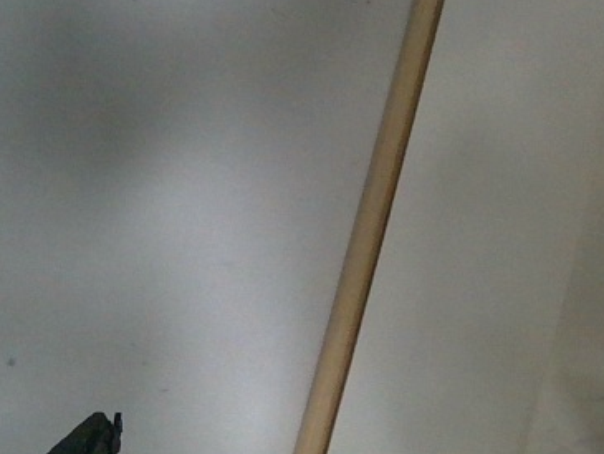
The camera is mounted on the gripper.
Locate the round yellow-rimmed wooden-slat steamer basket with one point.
Not visible
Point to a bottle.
Not in the image
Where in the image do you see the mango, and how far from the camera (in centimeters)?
No mango visible
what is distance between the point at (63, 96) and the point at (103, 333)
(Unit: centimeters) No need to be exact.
7 centimetres
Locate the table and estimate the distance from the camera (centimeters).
(73, 194), 20 centimetres
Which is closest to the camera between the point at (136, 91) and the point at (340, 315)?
The point at (136, 91)
